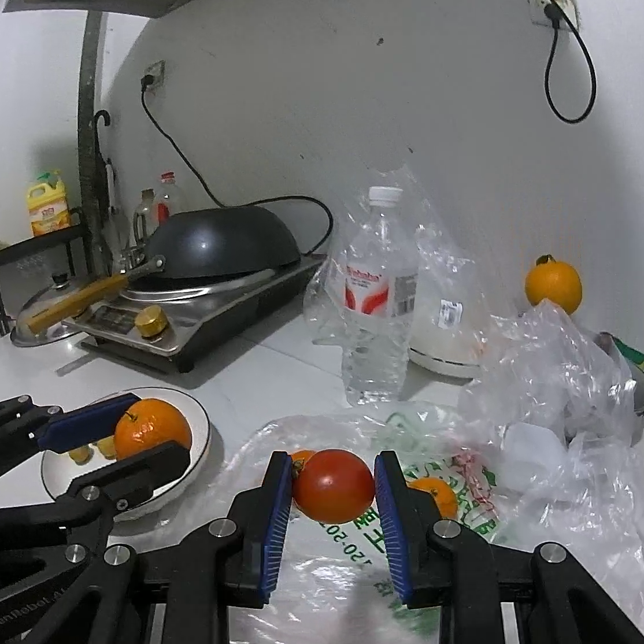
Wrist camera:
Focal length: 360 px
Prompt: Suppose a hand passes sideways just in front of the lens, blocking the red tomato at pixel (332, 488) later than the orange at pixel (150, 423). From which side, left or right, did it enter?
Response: left

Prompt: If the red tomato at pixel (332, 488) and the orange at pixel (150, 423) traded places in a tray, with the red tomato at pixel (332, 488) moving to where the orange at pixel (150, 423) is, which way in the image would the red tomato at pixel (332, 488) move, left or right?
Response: left

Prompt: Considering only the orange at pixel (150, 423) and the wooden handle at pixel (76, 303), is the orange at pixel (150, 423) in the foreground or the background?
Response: the foreground

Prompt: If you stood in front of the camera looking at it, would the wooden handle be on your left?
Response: no

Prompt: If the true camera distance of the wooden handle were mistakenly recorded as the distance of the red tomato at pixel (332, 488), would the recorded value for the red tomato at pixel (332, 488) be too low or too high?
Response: too high

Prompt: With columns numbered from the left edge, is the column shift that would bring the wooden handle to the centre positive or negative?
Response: positive

